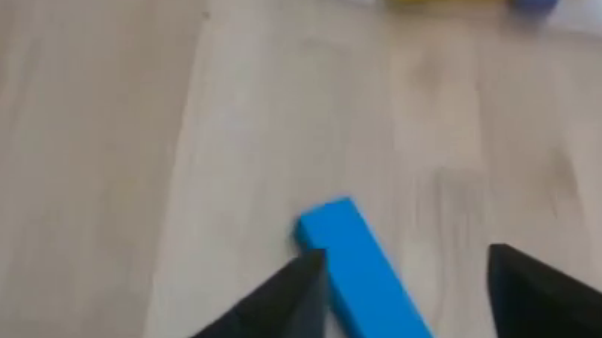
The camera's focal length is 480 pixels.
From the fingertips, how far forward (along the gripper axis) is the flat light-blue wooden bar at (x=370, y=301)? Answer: 5.3 cm
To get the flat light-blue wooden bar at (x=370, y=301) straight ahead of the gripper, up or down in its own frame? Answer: down
